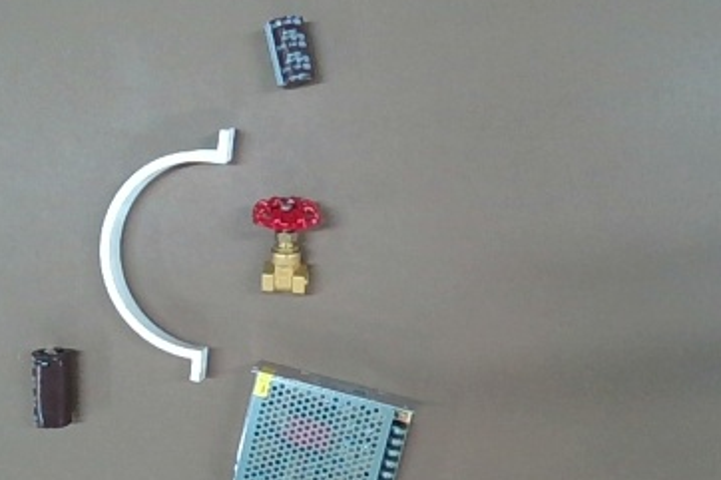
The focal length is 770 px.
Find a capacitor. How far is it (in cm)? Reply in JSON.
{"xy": [54, 385], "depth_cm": 62.0}
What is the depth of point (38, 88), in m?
0.608
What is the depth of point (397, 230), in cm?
60.8
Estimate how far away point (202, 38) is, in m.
0.594
